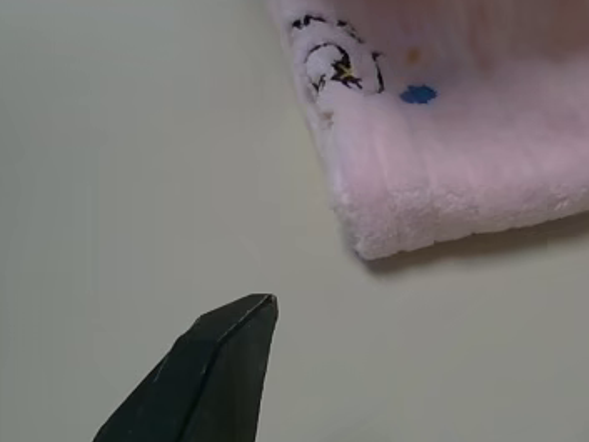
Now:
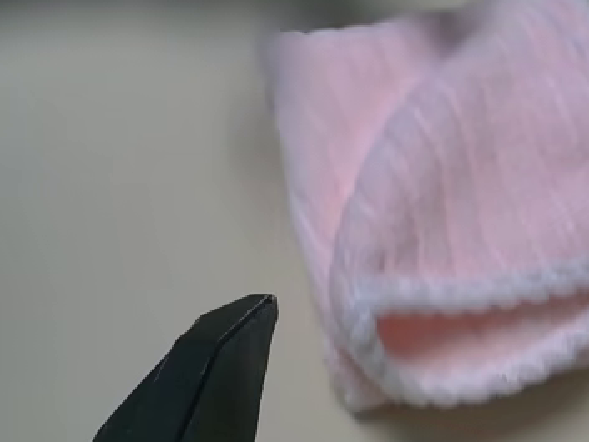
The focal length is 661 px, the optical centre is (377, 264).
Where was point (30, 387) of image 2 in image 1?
[44, 253]
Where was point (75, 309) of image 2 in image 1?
[81, 180]
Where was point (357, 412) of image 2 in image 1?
[368, 265]
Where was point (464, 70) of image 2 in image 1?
moved
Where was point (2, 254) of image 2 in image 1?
[3, 132]
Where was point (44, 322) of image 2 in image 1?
[51, 193]
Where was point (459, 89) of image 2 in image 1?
moved
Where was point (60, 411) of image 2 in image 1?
[75, 273]
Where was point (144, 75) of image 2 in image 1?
out of view
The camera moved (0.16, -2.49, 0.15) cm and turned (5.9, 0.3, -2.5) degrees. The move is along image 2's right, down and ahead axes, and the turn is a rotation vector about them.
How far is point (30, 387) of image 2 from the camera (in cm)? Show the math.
Same point in image 1: (44, 253)
Lens distortion: small
With the camera's turn undone = (44, 253) rotated by (-5.9, -0.3, 2.5) degrees = (38, 307)
Disparity in y = 307 - 387 = -80 px
Pixels from centre = 307 - 264 = 43 px
Depth = (focal length · move down - pixels from centre · move ahead) / disparity = (661 · (-2.49) - 43 · 0.15) / (-80) = (-1645.89 - 6.45) / (-80) = -1652.34 / (-80) = 20.7 cm
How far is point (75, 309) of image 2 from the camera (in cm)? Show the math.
Same point in image 1: (81, 180)
Lens distortion: small
With the camera's turn undone = (81, 180) rotated by (-5.9, -0.3, 2.5) degrees = (82, 236)
Disparity in y = 236 - 309 = -73 px
Pixels from centre = 236 - 264 = -28 px
Depth = (focal length · move down - pixels from centre · move ahead) / disparity = (661 · (-2.49) - (-28) · 0.15) / (-73) = (-1645.89 - (-4.2)) / (-73) = -1641.69 / (-73) = 22.5 cm
